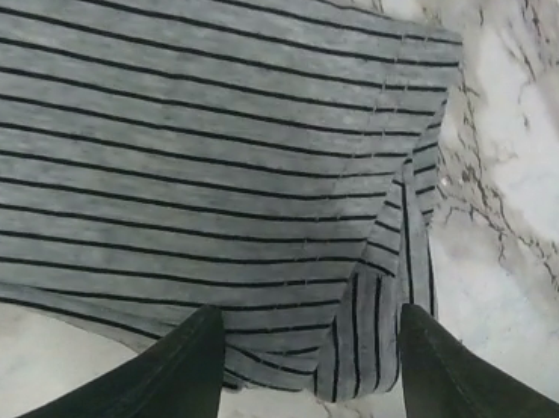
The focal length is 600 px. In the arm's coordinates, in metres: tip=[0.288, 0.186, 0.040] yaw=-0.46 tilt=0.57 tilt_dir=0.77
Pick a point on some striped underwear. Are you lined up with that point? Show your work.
Striped underwear: at (114, 130)
Where the gripper would land: (294, 278)
Offset right in the image ≈ -0.045 m
Offset up in the image ≈ 0.044 m
Image right, in the arm's axes = (cos(yaw), sin(yaw)) = (cos(-0.46), sin(-0.46)) = (0.896, -0.444)
Image up, in the arm's axes = (-sin(yaw), cos(yaw)) = (0.444, 0.896)
Move = offset right × image right + offset up × image up = -0.045 × (0.896, -0.444) + 0.044 × (0.444, 0.896) = (-0.021, 0.059) m
Target = tip + move = (0.288, 0.186) + (-0.021, 0.059) = (0.267, 0.245) m
Distance to move = √((-0.021)² + 0.059²) = 0.063 m
Lined up (within 0.02 m)? 0.063 ≥ 0.02, so no
